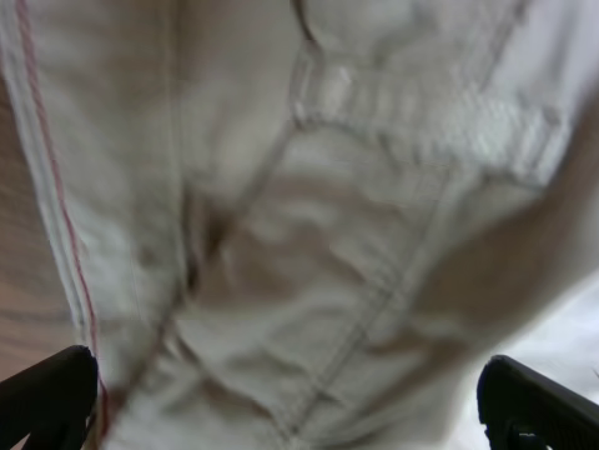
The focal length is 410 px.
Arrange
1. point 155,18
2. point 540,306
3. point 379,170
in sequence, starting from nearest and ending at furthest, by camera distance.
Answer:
point 155,18 < point 379,170 < point 540,306

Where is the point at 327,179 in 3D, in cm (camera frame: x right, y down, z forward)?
(0.8, -1.2, 11.0)

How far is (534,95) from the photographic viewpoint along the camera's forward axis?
0.104 meters

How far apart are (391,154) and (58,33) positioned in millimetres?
83

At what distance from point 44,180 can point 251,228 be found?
0.184 feet

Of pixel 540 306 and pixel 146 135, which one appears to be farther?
pixel 540 306

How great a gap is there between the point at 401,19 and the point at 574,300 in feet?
0.357

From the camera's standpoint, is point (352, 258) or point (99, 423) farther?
point (99, 423)

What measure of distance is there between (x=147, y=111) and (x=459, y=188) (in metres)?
0.085

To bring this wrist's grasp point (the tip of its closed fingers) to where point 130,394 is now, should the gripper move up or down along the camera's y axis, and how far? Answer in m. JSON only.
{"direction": "down", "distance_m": 0.026}

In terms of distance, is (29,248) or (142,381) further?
(142,381)

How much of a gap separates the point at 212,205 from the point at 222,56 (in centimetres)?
3.9

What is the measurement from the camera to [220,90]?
0.097 meters

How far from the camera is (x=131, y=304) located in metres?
0.126

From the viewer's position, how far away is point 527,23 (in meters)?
0.095

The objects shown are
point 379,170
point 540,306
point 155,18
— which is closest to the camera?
point 155,18

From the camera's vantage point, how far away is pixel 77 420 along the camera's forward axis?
8.7 cm

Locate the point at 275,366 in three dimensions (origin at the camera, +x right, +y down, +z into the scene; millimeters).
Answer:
(-8, 48, 138)

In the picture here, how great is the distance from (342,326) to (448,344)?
39 millimetres

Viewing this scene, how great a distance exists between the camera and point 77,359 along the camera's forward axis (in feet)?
0.284

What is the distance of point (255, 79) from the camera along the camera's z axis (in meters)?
0.096

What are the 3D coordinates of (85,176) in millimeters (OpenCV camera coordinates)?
(-56, -13, 104)

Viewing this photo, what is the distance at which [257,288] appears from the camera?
125 mm

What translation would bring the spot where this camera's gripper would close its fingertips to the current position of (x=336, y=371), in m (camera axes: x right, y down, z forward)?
(0.016, 0.017, 0.046)

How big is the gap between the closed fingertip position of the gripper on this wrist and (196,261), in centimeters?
4.5

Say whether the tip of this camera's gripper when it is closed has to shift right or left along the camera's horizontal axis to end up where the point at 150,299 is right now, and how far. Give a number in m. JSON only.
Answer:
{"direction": "left", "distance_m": 0.044}

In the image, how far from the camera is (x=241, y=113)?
100mm
